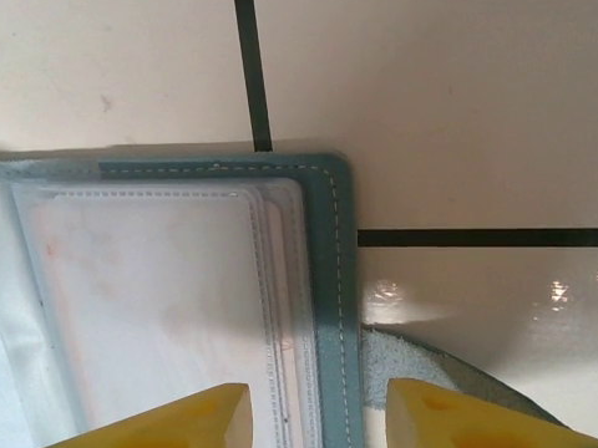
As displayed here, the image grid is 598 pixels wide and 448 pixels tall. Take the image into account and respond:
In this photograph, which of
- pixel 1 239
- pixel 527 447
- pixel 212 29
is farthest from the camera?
pixel 1 239

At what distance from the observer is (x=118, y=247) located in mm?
112

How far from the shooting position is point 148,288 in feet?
0.37

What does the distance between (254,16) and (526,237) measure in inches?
2.69

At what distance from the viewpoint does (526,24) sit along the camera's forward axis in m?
0.08

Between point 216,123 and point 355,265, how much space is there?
42 millimetres

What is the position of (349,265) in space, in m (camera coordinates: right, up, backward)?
(0.011, -0.009, -0.104)

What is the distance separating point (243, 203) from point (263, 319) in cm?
2.7

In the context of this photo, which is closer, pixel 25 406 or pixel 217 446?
pixel 217 446

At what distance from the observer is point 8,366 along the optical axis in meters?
0.13

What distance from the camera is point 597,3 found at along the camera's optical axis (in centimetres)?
8.0

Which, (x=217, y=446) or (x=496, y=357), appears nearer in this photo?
(x=217, y=446)

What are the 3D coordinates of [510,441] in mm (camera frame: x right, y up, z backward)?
(30, -31, -68)

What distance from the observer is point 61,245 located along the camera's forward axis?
0.12 m

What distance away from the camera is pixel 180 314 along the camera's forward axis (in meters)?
0.11

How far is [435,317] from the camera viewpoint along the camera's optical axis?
4.22 inches

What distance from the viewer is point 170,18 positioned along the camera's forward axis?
0.326 feet

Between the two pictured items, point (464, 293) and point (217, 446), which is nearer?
point (217, 446)

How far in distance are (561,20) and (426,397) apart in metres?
0.07

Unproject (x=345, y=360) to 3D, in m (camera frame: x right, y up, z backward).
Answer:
(0.011, -0.031, -0.111)

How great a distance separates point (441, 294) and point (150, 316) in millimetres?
67

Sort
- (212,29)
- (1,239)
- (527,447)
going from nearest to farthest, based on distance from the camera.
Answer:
(527,447) < (212,29) < (1,239)

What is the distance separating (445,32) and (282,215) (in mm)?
46
